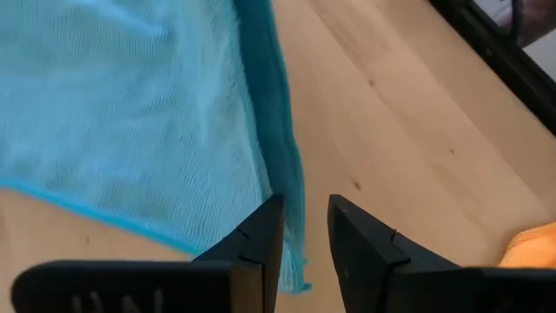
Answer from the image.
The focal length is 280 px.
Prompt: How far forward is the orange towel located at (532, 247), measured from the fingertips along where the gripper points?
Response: 3.2 centimetres.

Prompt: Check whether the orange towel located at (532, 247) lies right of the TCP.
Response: Yep.

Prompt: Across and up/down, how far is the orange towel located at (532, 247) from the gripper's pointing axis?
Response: Right by 12.9 centimetres, down by 4.3 centimetres.

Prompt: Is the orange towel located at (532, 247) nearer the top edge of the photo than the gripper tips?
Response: Nope.

